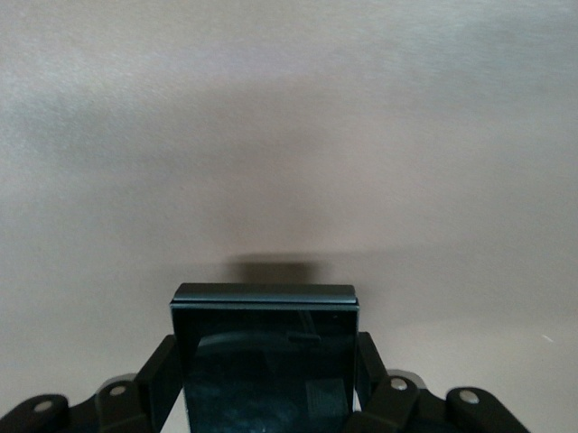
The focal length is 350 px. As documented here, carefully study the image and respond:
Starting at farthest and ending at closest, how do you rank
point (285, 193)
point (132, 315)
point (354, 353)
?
point (132, 315), point (285, 193), point (354, 353)

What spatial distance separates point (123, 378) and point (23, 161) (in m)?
0.11

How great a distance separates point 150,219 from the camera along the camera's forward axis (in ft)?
0.53

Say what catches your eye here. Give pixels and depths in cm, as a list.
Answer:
- black glossy phone (264,362): 14.0 cm

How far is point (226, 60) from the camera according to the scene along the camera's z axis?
0.14m

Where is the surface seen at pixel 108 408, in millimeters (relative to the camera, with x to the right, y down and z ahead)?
(-53, 55, 100)

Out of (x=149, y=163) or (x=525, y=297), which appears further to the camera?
(x=525, y=297)

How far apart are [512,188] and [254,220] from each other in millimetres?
117

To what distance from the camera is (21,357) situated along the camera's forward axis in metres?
0.19

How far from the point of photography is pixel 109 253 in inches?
6.61

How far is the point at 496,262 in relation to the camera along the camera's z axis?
0.17m

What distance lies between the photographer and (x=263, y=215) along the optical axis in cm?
16.0

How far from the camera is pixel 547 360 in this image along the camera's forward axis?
189mm

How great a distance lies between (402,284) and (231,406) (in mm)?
96

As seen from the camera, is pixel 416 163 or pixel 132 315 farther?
pixel 132 315

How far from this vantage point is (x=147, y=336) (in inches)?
7.30

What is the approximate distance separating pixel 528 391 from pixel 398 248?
12.4 cm

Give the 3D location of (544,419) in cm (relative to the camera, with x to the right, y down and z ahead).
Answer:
(15.0, 12.0, 20.6)
